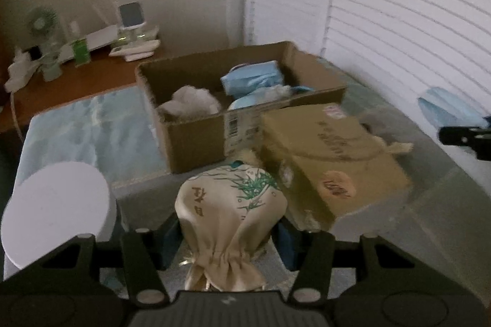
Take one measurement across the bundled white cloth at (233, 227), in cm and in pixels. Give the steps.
Actual size ≈ 4.7 cm
Edge pixels: (183, 233), (274, 224)
Apparent size = √((274 - 183)² + (233 - 224)²) = 91 px
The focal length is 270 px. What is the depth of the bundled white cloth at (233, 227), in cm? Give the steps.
Distance from the camera = focal length × actual size / apparent size = 270 × 4.7 / 91 = 13.9 cm
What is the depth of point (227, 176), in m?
0.148
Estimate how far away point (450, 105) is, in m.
0.200
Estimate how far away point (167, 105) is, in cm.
28.8
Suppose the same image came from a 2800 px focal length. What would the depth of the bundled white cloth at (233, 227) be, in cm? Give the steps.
Distance from the camera = focal length × actual size / apparent size = 2800 × 4.7 / 91 = 144.6 cm
